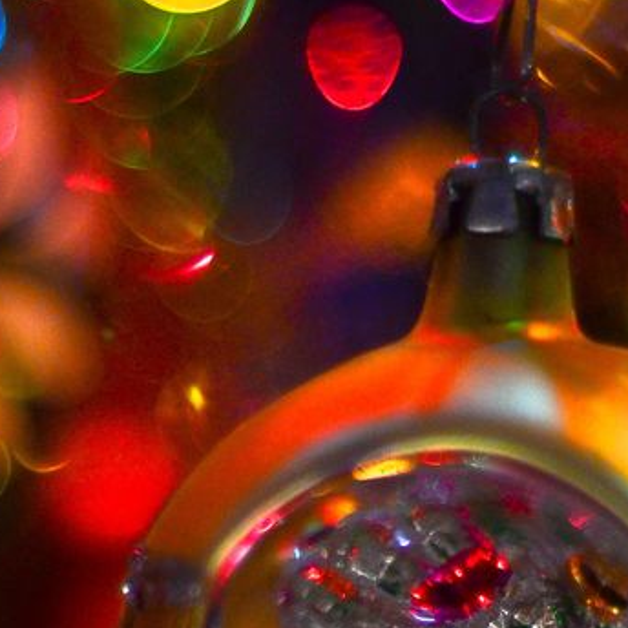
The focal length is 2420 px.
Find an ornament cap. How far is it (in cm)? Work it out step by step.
Position in the image: (501, 251)
Edge pixels: (493, 338), (512, 156)
Apparent span = √((512 - 493)² + (338 - 156)²) = 183 px
Physical span ≈ 1.5 cm
Depth = focal length × physical span / apparent span = 2420 × 1.5 / 183 = 19.8 cm
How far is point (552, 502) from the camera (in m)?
0.18
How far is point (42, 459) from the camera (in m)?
0.26
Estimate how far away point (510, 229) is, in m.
0.19
